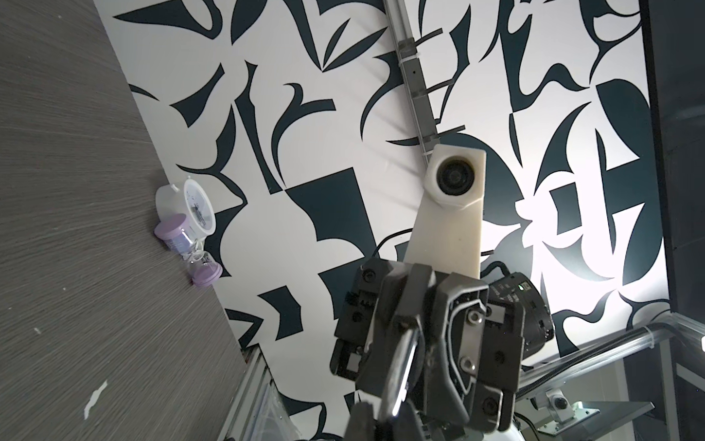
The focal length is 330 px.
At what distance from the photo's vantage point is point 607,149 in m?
0.644

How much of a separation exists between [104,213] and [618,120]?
877mm

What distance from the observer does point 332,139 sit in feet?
2.022

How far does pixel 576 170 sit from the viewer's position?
0.647 meters

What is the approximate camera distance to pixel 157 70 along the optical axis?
0.586m

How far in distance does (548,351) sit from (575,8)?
2.184 ft

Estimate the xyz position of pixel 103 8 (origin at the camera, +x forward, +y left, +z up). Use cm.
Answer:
(57.0, 39.5, 31.4)

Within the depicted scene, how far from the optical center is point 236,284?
645 mm

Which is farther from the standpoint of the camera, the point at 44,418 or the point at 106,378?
the point at 106,378

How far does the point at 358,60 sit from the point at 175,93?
0.320 metres

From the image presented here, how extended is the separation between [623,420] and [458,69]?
2.238 ft

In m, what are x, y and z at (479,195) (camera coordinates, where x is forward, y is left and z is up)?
(0.181, -0.073, 0.013)

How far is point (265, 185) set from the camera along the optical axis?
621 millimetres

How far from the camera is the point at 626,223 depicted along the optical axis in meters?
0.668

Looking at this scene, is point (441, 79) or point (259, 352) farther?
point (259, 352)

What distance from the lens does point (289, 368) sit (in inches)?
26.60

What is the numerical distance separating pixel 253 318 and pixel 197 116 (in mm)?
362

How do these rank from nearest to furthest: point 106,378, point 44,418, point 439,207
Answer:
point 439,207 < point 44,418 < point 106,378

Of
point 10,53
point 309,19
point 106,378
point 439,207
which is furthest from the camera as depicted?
point 309,19

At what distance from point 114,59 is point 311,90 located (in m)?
0.284

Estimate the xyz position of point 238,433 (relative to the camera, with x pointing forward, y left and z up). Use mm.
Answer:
(488, 167, -296)

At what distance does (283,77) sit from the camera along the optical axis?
0.598 metres

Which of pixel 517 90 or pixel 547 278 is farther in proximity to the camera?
pixel 547 278
